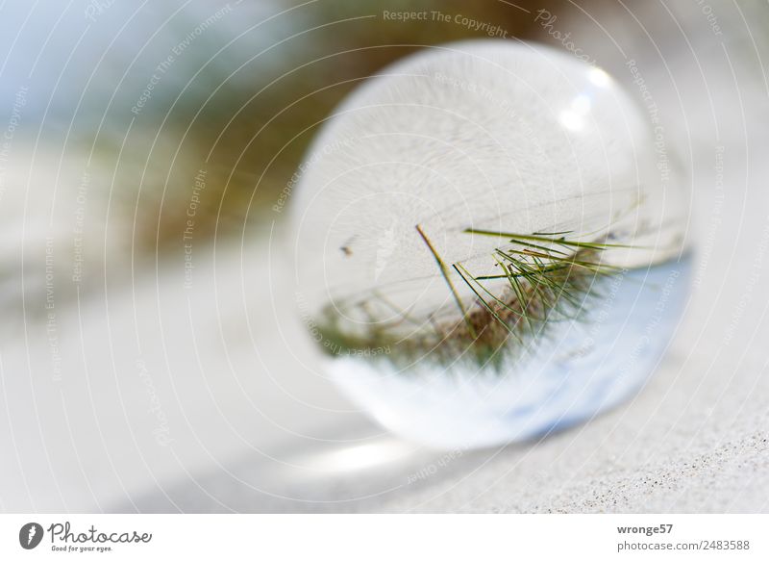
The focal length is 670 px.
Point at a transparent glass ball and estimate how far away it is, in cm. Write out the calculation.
Position in the image: (490, 244)
Edge pixels: (450, 446), (528, 45)
Size in pixels = √((528 − 450)² + (446 − 45)²) = 409 px
True size ≈ 8.0 cm
Distance from the camera = focal length × true size ÷ size in pixels = 670 × 8.0 ÷ 409 = 13.1 cm
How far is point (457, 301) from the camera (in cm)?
13.1
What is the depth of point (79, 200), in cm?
13.0
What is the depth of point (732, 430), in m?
0.13
